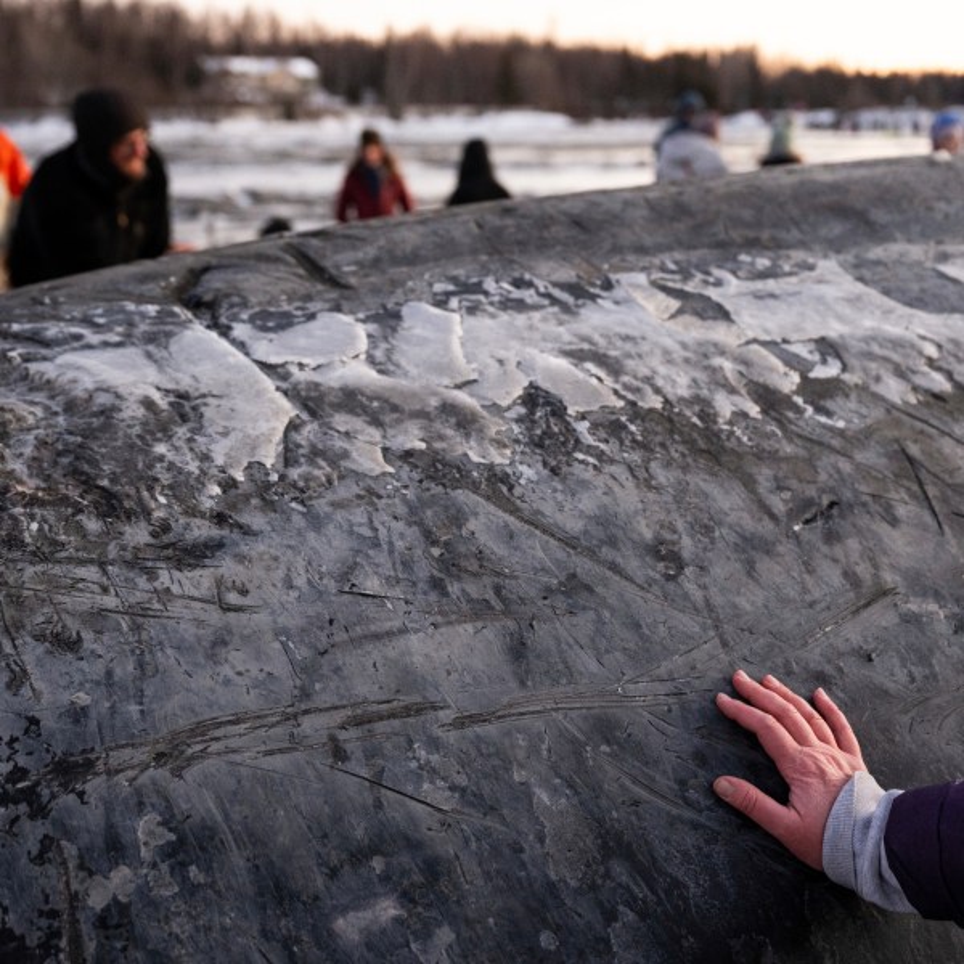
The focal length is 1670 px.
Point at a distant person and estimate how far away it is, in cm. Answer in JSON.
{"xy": [93, 196], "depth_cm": 461.1}
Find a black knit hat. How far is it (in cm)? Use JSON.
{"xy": [105, 119], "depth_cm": 449.2}
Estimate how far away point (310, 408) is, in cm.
289.0
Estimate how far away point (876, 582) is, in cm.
286.1
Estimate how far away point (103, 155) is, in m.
4.54
